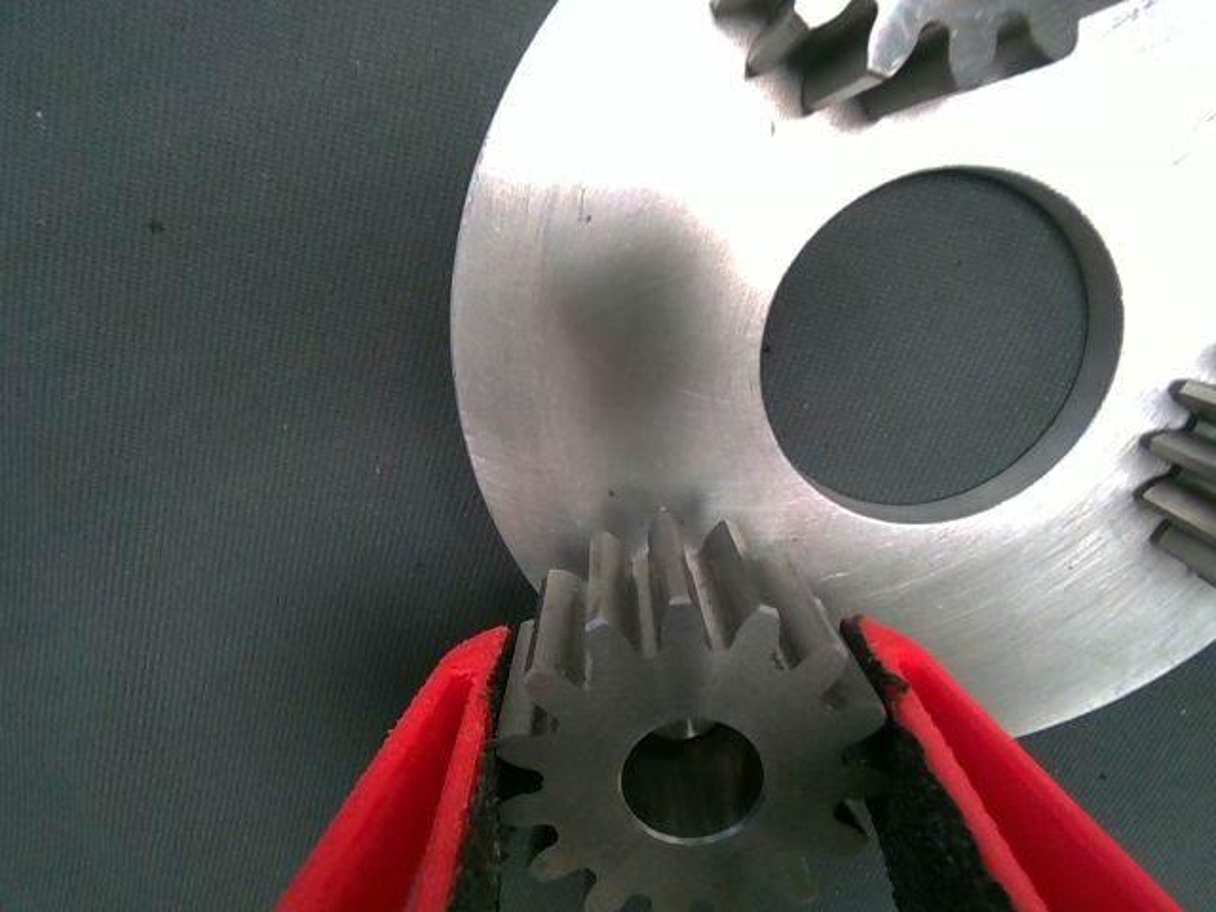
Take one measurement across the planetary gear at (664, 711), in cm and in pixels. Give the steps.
True size ~ 4.0 cm
Endpoints: (502, 711), (884, 711)
Apparent size = 884 - 502 = 382 px
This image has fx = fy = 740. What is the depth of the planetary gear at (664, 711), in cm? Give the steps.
Distance from the camera = focal length * true size / apparent size = 740 * 4.0 / 382 = 7.7 cm
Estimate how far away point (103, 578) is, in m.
0.12
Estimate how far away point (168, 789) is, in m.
0.13
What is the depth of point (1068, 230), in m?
0.10
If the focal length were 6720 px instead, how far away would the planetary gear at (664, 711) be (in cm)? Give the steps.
Distance from the camera = focal length * true size / apparent size = 6720 * 4.0 / 382 = 70.4 cm
